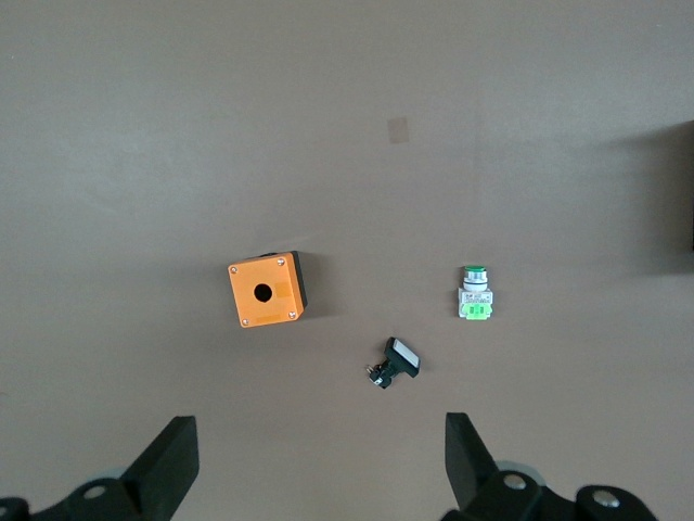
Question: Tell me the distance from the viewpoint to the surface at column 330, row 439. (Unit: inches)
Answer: 23.1 inches

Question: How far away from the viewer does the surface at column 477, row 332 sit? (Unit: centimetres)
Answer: 54.3 centimetres

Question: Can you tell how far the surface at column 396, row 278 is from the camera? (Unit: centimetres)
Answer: 53.9 centimetres

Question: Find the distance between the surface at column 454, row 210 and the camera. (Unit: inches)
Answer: 20.4 inches

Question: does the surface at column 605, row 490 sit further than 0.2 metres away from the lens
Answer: No

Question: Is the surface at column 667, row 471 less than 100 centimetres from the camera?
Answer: Yes

